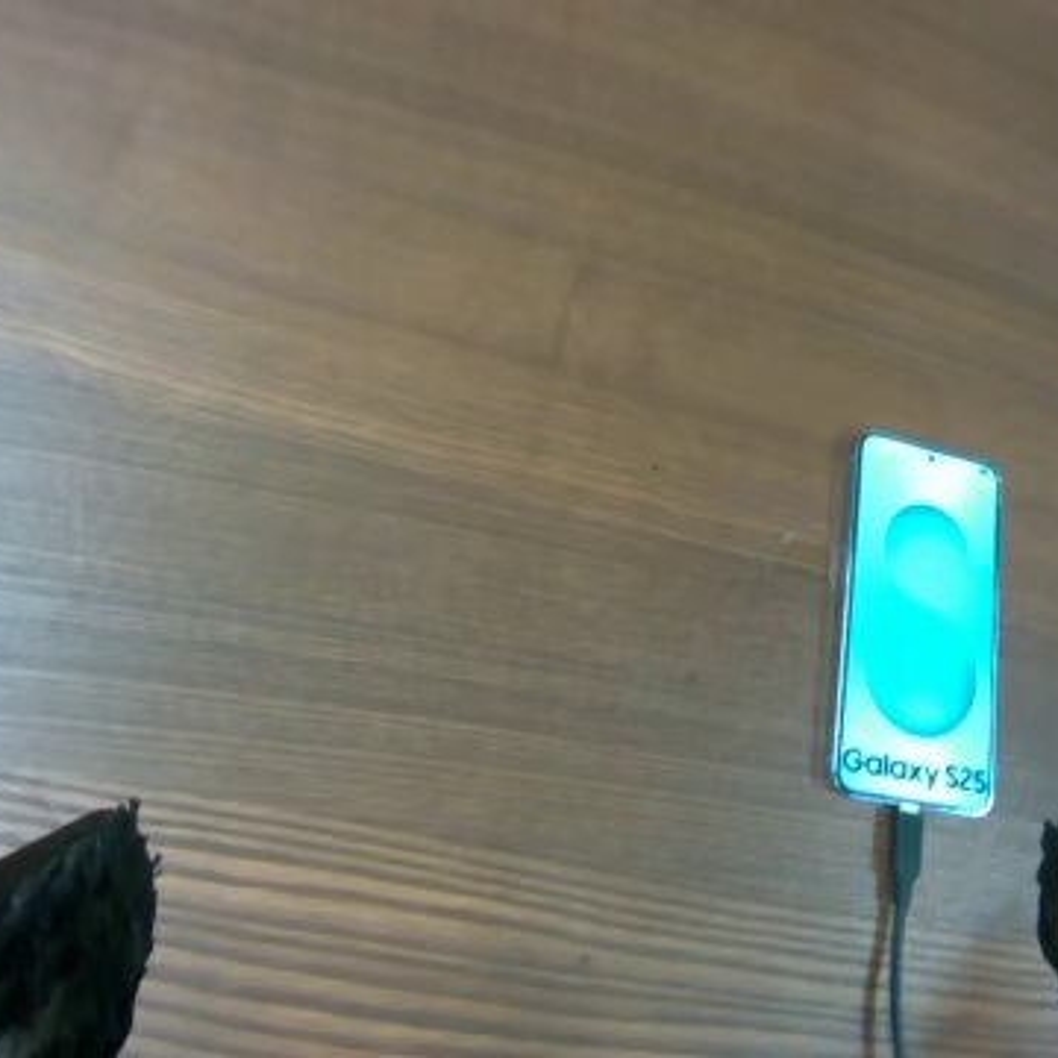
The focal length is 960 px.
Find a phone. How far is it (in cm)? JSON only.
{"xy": [918, 650], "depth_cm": 37.5}
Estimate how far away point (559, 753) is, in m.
0.327
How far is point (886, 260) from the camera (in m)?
0.429
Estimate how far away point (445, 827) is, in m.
0.309
